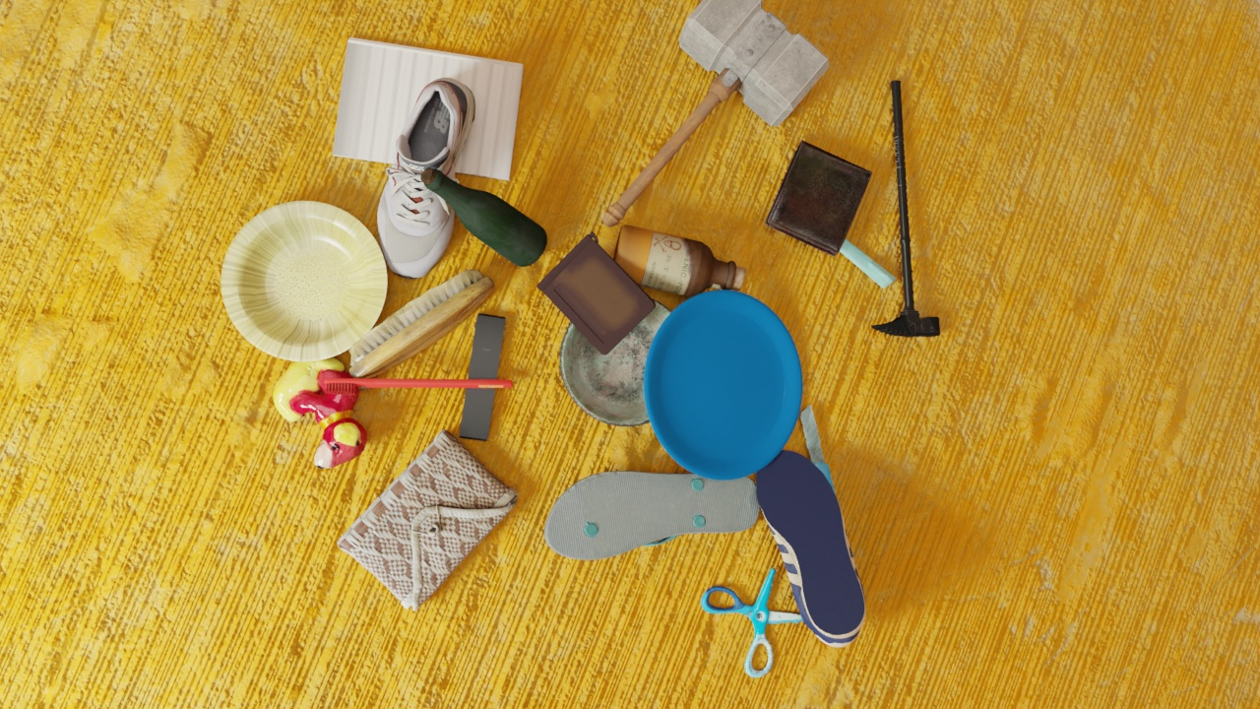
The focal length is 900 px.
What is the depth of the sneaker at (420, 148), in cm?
101.9
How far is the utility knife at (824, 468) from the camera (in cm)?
111.4
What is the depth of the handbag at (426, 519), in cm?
105.3
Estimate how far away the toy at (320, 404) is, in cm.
104.4
